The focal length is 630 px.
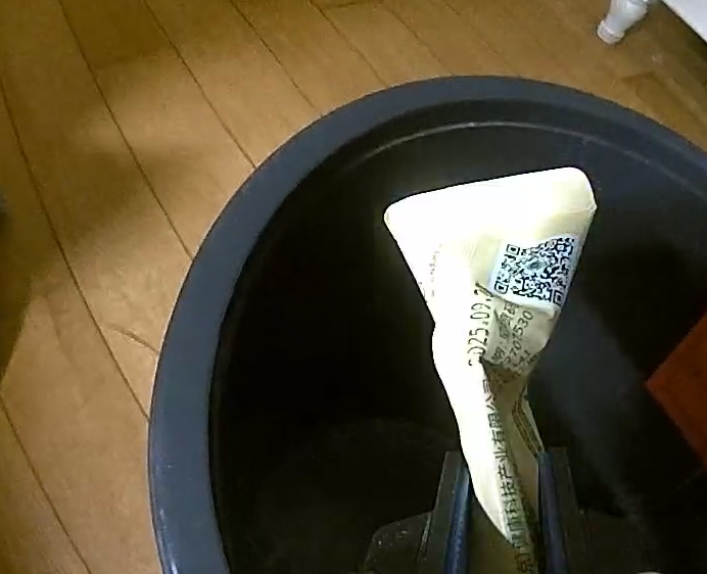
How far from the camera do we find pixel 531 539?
0.10 m

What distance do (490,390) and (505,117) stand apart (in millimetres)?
138

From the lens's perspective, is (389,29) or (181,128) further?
(389,29)

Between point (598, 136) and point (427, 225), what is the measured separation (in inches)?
5.50

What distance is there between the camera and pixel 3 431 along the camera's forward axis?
51.8 cm

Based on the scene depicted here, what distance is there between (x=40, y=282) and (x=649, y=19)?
135.4 centimetres

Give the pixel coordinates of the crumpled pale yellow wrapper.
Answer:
(510,328)

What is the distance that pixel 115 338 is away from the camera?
23.44 inches

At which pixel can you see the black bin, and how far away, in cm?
(181, 392), 13.6 cm

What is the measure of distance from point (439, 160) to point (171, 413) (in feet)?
0.43

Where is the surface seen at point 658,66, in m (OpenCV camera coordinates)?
(0.613, -0.473, 1.154)

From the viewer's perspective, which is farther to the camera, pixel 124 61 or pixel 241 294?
pixel 124 61

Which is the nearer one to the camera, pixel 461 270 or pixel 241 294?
pixel 461 270

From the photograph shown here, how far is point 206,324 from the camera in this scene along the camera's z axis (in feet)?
0.48

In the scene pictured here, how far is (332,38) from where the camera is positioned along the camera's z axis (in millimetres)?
913

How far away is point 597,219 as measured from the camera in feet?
0.85

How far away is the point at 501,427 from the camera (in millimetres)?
107

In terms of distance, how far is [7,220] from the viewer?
630mm

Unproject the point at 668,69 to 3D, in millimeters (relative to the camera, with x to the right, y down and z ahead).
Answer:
(642, -473, 1161)
